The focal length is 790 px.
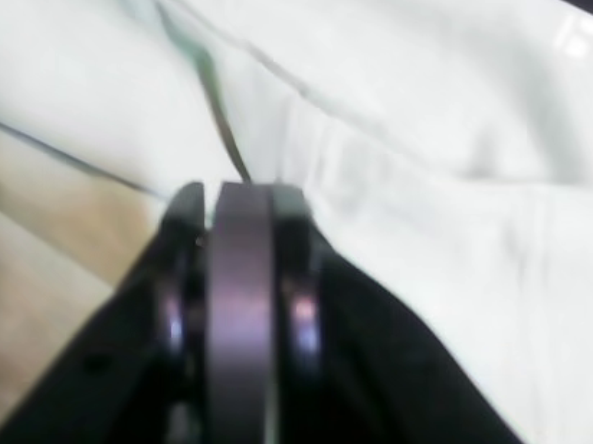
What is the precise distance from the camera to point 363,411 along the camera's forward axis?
0.263ft

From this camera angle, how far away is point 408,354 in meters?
0.09

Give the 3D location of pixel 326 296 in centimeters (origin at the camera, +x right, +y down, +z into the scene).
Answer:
(0.3, 0.9, 9.5)

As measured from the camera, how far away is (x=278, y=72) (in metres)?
0.20

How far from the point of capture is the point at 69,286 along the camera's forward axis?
196mm

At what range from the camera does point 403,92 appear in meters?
0.20

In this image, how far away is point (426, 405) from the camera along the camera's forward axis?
0.252ft

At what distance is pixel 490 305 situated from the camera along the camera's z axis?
0.620 feet

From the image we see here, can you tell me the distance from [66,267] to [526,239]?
11.2 cm

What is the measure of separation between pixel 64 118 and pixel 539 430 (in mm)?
139

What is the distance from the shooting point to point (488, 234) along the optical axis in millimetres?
191

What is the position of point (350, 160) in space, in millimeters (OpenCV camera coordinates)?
(13, -14, 195)

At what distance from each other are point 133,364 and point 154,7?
14.1 centimetres

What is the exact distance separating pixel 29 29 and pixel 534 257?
138mm

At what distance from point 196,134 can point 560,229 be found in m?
0.09

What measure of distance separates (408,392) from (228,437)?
0.078 ft

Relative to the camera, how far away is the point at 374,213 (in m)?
0.19

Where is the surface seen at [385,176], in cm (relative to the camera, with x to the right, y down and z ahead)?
(2.1, -1.1, 19.4)
